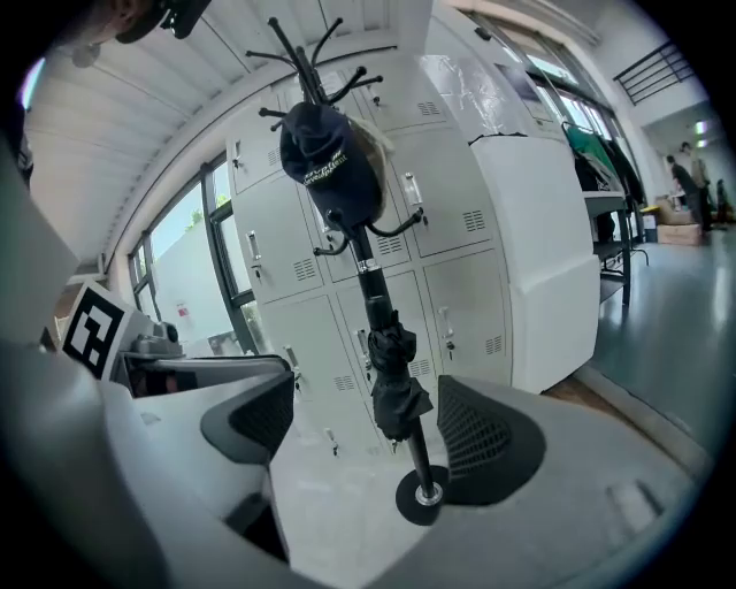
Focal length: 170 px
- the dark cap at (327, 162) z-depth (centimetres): 24.9
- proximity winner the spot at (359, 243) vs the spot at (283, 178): spot at (359, 243)
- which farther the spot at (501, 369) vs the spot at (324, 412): spot at (324, 412)
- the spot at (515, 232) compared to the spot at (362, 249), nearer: spot at (362, 249)
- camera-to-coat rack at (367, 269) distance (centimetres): 31.2
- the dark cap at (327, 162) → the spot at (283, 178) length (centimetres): 38.9
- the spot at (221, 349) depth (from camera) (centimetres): 153.0
